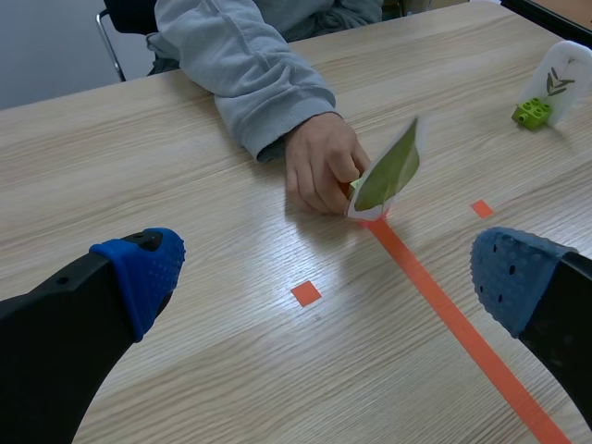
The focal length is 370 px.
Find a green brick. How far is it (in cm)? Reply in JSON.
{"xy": [531, 115], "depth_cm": 43.6}
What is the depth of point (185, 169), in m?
0.395
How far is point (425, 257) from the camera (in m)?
0.344
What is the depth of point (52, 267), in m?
0.324
